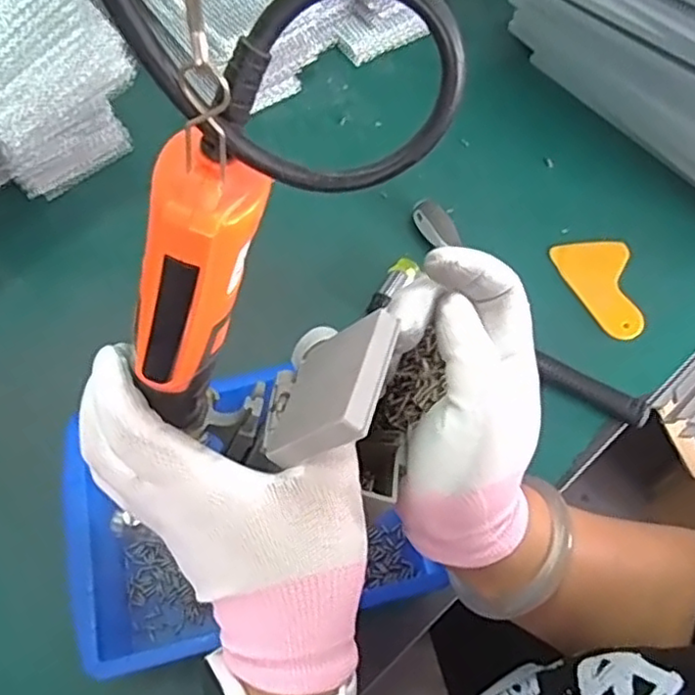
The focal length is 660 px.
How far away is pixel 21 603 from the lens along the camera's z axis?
579 mm

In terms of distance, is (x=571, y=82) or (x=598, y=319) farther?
(x=571, y=82)

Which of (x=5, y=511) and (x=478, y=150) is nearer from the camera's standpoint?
(x=5, y=511)

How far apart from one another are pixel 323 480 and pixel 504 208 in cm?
45.9

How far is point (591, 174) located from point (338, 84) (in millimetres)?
282

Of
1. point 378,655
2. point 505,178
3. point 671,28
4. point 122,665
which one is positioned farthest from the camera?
point 505,178

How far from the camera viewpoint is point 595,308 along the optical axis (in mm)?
586

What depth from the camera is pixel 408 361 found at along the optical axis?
0.312 metres

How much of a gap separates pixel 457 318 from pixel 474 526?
0.094 metres

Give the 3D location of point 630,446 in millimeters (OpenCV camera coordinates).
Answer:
(502, 176, 1170)

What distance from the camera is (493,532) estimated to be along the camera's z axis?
1.003ft

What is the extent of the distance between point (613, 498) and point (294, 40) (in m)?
0.972

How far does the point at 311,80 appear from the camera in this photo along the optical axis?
713mm

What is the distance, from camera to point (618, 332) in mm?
579

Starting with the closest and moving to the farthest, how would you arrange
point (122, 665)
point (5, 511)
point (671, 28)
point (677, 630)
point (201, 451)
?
point (201, 451) → point (677, 630) → point (122, 665) → point (671, 28) → point (5, 511)

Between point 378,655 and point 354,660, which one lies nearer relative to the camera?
point 354,660

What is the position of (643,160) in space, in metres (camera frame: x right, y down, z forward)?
(0.291, -0.184, 0.650)

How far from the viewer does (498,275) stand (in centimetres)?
29.4

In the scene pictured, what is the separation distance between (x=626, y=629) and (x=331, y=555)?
0.201 meters

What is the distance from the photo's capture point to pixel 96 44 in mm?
462

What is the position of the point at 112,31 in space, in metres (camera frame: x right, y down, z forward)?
(-0.166, -0.222, 0.465)

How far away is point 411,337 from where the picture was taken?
0.283m

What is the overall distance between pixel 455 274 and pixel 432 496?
0.321ft
